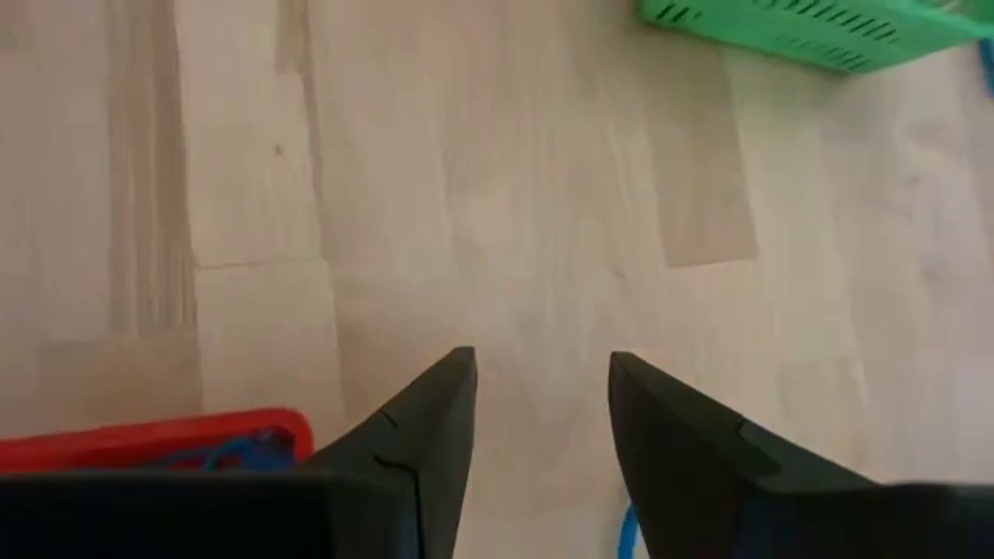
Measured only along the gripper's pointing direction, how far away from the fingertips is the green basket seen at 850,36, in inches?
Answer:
The green basket seen at 850,36 is 5.6 in ahead.
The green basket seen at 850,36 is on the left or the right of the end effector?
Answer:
My answer: right.
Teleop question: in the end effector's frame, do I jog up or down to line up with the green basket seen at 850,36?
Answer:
Move the gripper up.
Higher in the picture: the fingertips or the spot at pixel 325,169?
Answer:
The spot at pixel 325,169 is higher in the picture.
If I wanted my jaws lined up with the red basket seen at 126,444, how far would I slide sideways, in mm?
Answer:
100 mm left, roughly.
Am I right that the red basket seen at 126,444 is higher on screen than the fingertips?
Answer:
No.
